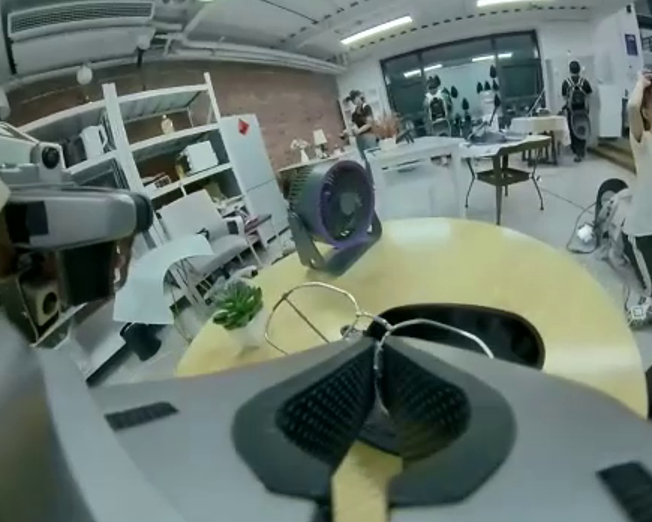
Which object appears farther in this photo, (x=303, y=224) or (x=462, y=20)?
(x=462, y=20)

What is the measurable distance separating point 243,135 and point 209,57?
1223 millimetres

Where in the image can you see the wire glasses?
(372, 318)

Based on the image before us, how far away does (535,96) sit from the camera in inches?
96.44

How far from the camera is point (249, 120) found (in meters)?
2.330

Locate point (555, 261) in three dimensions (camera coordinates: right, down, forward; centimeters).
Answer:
(30.7, 1.4, 21.2)

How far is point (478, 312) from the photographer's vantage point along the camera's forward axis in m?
0.186

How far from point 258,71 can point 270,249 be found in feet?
9.448

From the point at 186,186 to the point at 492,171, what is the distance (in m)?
3.047

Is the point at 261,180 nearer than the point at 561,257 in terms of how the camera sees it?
No

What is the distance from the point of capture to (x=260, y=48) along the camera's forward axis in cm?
241.2

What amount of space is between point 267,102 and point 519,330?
4.120 metres

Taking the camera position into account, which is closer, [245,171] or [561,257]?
[561,257]

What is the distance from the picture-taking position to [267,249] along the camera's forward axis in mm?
2683

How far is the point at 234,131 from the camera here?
221.2cm

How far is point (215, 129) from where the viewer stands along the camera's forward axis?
6.695 ft

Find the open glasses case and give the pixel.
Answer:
(498, 335)

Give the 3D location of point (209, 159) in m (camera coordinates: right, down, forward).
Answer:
(-1.196, -0.948, 2.058)

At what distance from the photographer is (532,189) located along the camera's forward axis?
5.604ft
